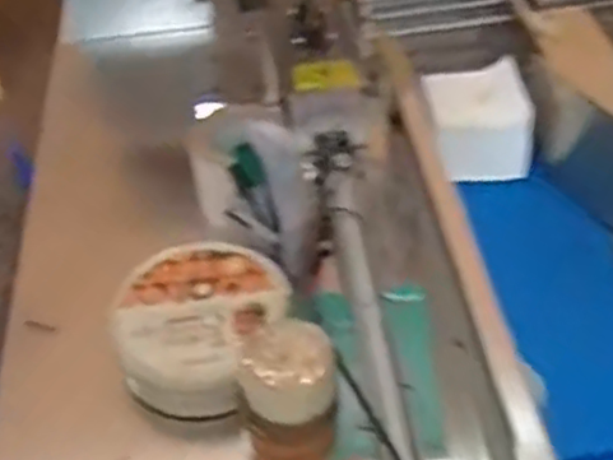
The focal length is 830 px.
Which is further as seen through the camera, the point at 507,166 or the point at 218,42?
the point at 218,42

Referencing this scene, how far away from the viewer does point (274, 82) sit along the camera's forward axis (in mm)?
1209

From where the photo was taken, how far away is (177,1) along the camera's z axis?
1419 mm

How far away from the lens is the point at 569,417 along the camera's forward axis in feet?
2.739

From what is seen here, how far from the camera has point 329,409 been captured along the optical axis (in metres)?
0.746

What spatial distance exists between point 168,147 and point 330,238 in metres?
0.518

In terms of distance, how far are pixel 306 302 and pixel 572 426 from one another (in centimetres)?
32.9

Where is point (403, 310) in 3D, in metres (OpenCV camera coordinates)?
(0.103, 0.085, 0.875)

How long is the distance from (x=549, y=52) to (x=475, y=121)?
4.95 inches

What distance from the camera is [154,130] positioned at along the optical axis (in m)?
1.393

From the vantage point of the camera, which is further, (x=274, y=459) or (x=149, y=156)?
(x=149, y=156)

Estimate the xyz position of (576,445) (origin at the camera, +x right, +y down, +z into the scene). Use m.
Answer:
(0.270, 0.215, 0.818)

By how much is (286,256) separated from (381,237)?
0.114 metres

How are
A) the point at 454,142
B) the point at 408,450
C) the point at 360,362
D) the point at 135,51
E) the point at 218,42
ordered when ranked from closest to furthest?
the point at 408,450
the point at 360,362
the point at 454,142
the point at 218,42
the point at 135,51

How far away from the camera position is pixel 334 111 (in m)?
1.126

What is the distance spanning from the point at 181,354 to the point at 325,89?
46.4cm

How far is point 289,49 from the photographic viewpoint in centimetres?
119.7

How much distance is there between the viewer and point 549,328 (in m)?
0.890

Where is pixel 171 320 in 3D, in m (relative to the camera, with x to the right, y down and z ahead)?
(-0.136, 0.091, 0.842)

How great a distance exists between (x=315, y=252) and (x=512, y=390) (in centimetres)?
37.7

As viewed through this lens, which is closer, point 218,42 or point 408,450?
point 408,450

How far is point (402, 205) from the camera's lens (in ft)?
3.539

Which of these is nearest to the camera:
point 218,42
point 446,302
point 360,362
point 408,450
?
point 408,450
